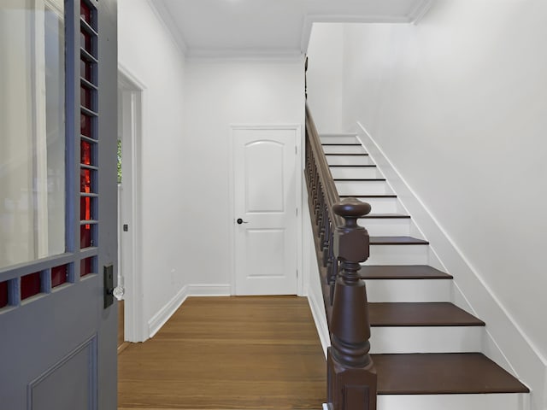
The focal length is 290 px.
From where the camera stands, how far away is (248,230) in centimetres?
350

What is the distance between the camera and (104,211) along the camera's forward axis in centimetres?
87

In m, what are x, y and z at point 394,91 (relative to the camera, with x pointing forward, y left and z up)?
(3.14, -1.31, 1.23)

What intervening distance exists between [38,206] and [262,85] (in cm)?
315

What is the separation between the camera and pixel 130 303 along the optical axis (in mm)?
2385

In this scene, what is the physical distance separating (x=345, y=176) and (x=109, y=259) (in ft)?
9.54

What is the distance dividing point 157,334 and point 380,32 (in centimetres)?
408

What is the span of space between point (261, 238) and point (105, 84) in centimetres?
276

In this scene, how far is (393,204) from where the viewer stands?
2.96 meters

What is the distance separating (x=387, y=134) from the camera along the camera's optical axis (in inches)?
128

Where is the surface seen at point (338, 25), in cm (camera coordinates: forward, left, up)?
(530, -120, 330)

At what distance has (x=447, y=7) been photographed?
7.32ft

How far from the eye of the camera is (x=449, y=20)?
2.20 m

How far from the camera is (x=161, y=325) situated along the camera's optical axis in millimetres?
2695

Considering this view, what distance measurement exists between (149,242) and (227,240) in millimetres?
1130

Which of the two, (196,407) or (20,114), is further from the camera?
(196,407)

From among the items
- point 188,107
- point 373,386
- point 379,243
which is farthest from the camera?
point 188,107

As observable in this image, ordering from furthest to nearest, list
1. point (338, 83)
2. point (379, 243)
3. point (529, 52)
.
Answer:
point (338, 83) > point (379, 243) > point (529, 52)

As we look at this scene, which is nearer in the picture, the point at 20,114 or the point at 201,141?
the point at 20,114

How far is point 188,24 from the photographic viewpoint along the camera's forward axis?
2.88 meters

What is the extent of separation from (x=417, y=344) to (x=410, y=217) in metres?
1.27

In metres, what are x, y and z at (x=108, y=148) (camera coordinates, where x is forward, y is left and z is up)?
(0.90, 0.51, 0.18)

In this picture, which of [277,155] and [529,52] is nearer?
[529,52]
